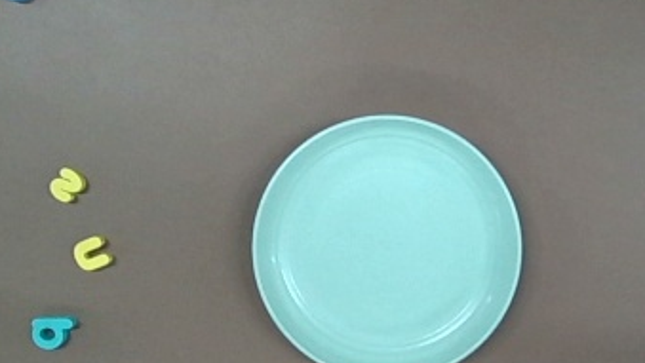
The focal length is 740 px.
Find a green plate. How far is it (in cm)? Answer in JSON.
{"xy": [385, 251], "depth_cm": 56.3}
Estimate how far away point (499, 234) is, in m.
0.55
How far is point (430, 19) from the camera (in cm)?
54.6
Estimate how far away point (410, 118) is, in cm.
52.8
